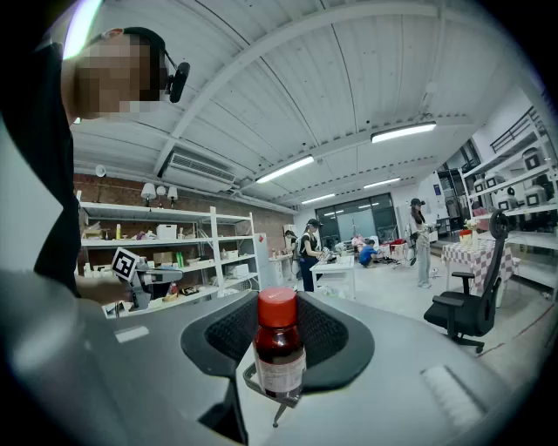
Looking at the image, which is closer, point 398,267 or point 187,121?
point 187,121

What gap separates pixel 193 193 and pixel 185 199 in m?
0.232

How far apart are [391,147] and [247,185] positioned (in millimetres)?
3587

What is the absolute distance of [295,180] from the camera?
368.8cm

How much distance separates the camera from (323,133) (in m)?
1.920

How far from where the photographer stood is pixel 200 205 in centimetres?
267.4

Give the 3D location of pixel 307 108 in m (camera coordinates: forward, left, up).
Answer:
(1.408, -0.390, 1.585)

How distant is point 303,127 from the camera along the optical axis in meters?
1.773

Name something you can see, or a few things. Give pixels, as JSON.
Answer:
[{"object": "small brown bottle", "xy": [279, 348]}]

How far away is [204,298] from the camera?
2199 millimetres

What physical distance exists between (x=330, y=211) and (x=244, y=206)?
140.05 inches

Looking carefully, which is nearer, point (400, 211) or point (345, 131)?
point (345, 131)

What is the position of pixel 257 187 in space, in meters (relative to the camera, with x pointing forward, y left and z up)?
(3.774, 0.612, 1.126)

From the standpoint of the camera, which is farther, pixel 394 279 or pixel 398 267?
pixel 398 267

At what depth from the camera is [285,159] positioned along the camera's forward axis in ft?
8.555

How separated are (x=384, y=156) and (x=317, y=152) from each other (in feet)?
6.528

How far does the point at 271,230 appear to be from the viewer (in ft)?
15.664

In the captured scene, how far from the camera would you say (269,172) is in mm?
2399
